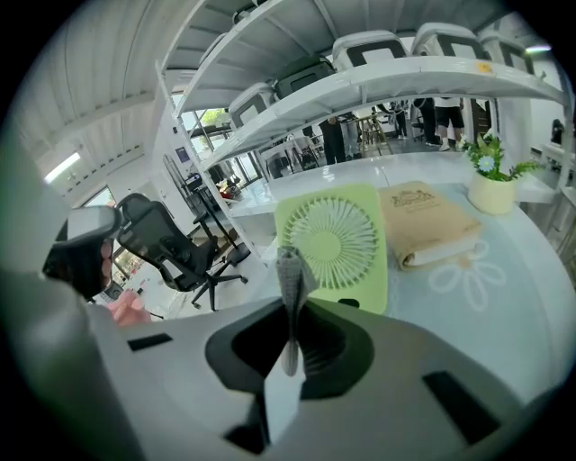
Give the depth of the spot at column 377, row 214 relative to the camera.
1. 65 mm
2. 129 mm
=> 2
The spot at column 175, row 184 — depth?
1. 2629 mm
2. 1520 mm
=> 1
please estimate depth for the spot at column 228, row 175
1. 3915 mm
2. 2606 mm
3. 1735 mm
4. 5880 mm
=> 1
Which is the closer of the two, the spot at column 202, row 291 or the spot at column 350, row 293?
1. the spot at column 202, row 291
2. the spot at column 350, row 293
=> 2
